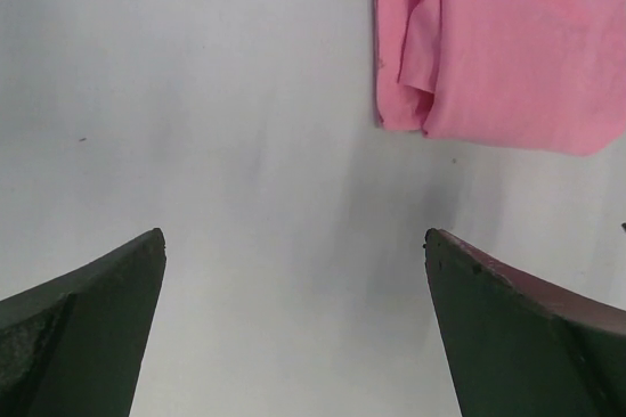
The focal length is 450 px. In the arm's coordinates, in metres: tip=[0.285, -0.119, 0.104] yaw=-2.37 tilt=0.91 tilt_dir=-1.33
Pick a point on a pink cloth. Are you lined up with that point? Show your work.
Pink cloth: pixel (503, 14)
Where the gripper would land, going straight down: (191, 201)
Offset right in the picture ≈ 0.212 m
Offset up in the picture ≈ 0.115 m
Picture right, in the arm's axes = (cos(yaw), sin(yaw)) = (cos(-2.37), sin(-2.37)) = (-0.717, -0.697)
Picture up, in the arm's axes = (-sin(yaw), cos(yaw)) = (0.697, -0.717)
Move = offset right × picture right + offset up × picture up = 0.212 × (-0.717, -0.697) + 0.115 × (0.697, -0.717) = (-0.072, -0.230) m
Target = tip + move = (0.285, -0.119) + (-0.072, -0.230) = (0.213, -0.349) m
Distance to move = √((-0.072)² + (-0.230)²) = 0.241 m
Lined up (within 0.02 m)? 0.241 ≥ 0.02, so no
